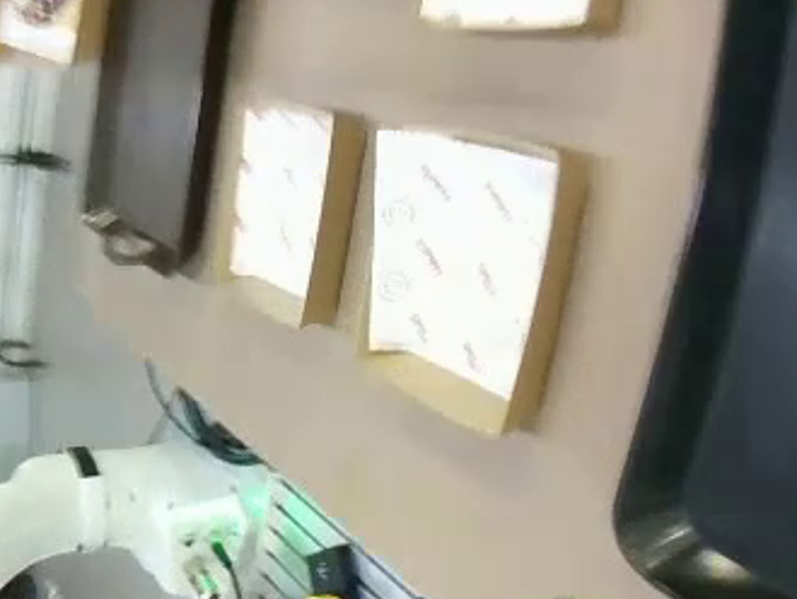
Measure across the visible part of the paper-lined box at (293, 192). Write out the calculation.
Actual size ~ 14.8 cm
Opposite edges: (274, 317), (306, 109)
Apparent size = sqrt((306 - 274)**2 + (317 - 109)**2) = 210 px
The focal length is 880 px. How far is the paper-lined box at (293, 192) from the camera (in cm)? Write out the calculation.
Depth = focal length * actual size / apparent size = 880 * 14.8 / 210 = 62.0 cm
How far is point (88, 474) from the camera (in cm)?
93.0
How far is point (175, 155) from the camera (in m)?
0.791
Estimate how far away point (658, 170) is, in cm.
36.2
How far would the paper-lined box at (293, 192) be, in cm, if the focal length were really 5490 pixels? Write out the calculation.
Depth = focal length * actual size / apparent size = 5490 * 14.8 / 210 = 386.9 cm
